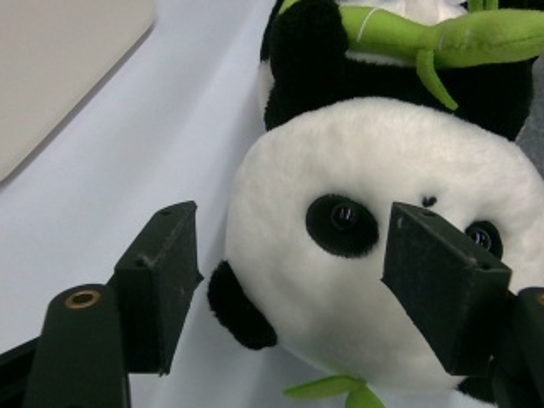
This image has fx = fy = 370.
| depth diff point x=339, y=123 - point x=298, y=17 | -0.022 meters |
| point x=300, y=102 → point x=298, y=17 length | 0.036 meters |
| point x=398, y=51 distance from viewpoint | 0.159 meters |
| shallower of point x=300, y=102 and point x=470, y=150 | Point x=470, y=150 |
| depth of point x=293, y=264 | 0.133 meters |
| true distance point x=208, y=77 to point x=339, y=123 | 0.206 meters |
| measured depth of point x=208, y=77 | 0.313 meters |
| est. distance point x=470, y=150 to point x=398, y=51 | 0.059 meters |
